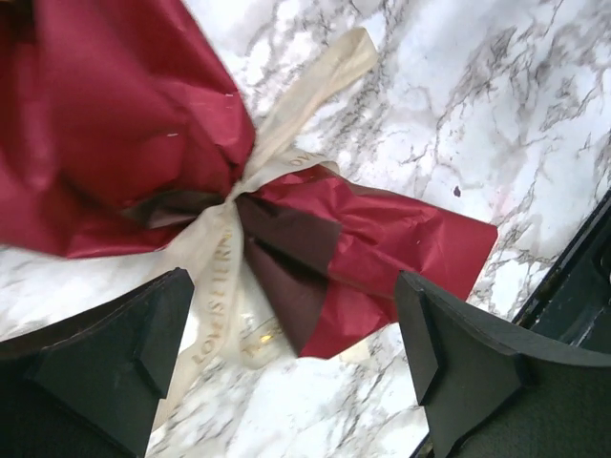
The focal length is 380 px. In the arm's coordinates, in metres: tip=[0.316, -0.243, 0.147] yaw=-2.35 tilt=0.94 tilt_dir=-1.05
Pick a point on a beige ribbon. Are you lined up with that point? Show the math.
Beige ribbon: pixel (206, 248)
Where the gripper would land if lowered vertically: (245, 264)
Offset right in the image ≈ -0.025 m
Offset up in the image ≈ 0.011 m
Image right, in the arm's axes = (cos(yaw), sin(yaw)) = (cos(-2.35), sin(-2.35)) = (-0.703, -0.711)
Image up, in the arm's axes = (-sin(yaw), cos(yaw)) = (0.711, -0.703)
Move = offset right × image right + offset up × image up = -0.025 × (-0.703, -0.711) + 0.011 × (0.711, -0.703) = (0.025, 0.010) m
Target = tip + move = (0.316, -0.243) + (0.025, 0.010) = (0.341, -0.233) m
Distance to move = √(0.025² + 0.010²) = 0.027 m
Lined up (within 0.02 m)? 0.027 ≥ 0.02, so no
